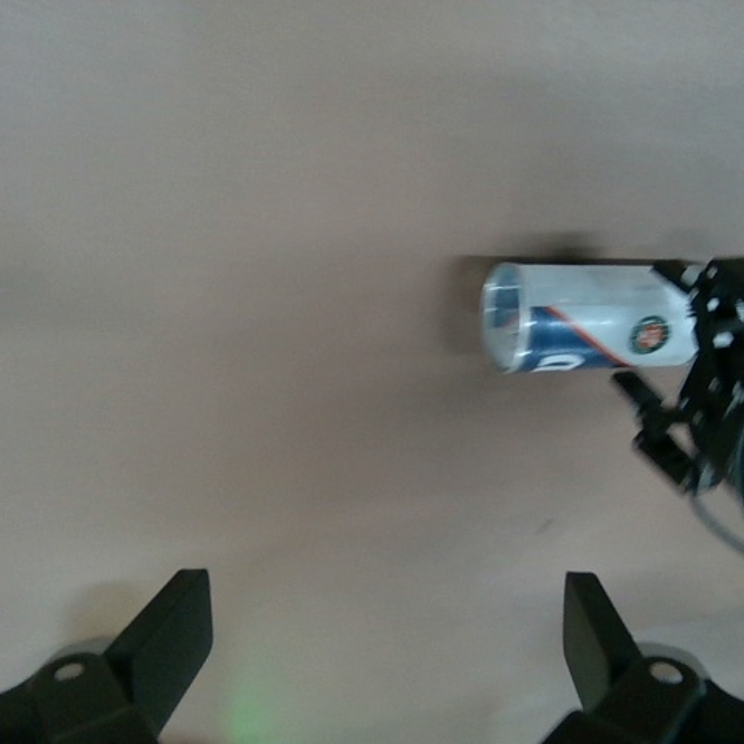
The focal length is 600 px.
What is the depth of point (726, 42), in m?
0.399
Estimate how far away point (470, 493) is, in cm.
53.6
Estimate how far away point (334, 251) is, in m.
0.408
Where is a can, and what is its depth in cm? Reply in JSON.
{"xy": [552, 318], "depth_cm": 37.5}
